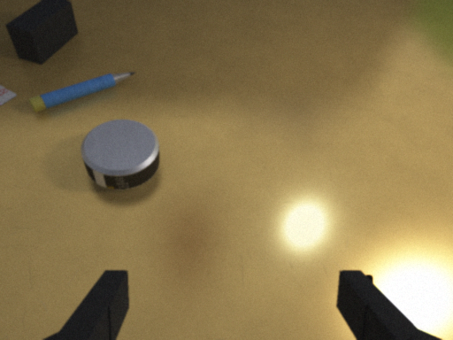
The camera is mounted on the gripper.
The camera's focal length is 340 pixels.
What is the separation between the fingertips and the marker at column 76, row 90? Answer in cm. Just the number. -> 40.4
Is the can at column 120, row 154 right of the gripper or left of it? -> left
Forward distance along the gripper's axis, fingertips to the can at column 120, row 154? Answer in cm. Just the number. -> 24.4
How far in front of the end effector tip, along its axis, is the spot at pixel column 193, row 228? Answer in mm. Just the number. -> 219
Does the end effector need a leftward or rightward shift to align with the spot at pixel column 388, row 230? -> right
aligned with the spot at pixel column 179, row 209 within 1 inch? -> No.
